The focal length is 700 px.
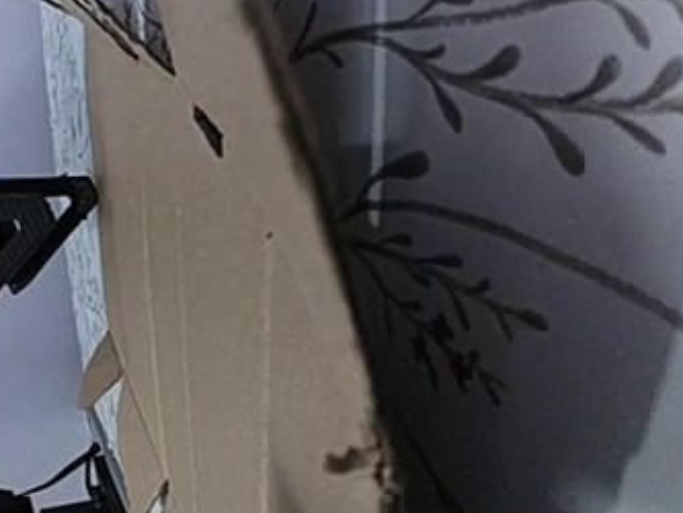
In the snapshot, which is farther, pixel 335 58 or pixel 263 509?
pixel 263 509

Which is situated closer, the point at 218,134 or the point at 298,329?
the point at 298,329

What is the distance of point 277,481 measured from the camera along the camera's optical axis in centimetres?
11.8

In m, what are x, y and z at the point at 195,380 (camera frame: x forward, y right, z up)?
(0.181, -0.038, -0.033)

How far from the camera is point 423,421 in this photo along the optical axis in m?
0.089

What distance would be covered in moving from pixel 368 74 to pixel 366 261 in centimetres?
2.6

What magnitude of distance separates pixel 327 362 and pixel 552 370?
3.3 centimetres

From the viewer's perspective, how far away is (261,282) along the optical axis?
0.116 m

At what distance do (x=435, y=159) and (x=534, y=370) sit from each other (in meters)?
0.026

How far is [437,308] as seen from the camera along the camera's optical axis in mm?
83

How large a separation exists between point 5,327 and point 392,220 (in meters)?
0.683

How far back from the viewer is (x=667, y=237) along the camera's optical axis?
0.051 metres

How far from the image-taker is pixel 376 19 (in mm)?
84

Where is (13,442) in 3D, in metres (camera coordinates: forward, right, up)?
(0.685, -0.349, -0.209)

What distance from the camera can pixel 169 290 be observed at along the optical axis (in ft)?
0.644

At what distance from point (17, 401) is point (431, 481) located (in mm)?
703

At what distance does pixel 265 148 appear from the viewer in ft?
0.346

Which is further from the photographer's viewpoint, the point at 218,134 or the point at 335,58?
the point at 218,134

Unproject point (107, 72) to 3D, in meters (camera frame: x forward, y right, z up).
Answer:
(0.269, -0.096, 0.075)

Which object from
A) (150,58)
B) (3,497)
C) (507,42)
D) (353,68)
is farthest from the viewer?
(3,497)

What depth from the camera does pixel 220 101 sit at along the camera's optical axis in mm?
123

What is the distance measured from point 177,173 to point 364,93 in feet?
0.305

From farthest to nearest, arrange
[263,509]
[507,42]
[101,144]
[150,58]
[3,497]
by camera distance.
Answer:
[3,497] → [101,144] → [150,58] → [263,509] → [507,42]
